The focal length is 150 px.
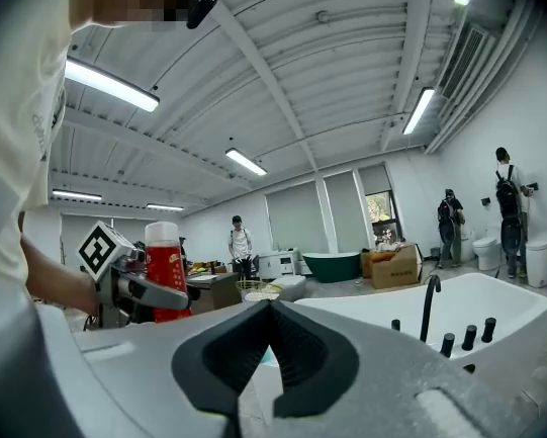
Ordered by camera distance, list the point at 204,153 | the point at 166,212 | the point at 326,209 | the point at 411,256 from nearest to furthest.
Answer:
1. the point at 411,256
2. the point at 204,153
3. the point at 326,209
4. the point at 166,212

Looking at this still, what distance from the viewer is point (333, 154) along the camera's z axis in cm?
329.2

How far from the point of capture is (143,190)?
10.037ft

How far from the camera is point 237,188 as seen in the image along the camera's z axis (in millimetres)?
4481

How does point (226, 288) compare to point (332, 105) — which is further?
point (332, 105)

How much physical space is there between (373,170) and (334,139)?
1.43m

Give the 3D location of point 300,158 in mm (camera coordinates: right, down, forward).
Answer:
(610, -1363, 3311)

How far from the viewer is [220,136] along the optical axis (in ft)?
7.22

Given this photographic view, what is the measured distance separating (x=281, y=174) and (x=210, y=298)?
330.8cm

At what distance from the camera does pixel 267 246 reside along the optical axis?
163.43 inches

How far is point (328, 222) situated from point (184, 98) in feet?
11.65

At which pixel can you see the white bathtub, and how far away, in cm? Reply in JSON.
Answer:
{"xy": [401, 312], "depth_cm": 72.3}

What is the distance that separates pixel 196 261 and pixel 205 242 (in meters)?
0.90

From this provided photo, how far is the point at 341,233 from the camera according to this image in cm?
350.3

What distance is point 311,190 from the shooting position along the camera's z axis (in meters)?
3.86

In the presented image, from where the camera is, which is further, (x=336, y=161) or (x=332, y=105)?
(x=336, y=161)

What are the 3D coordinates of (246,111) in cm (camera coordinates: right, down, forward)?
(-35.7, -144.4, 183.0)

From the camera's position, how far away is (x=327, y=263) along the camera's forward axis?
9.358 feet
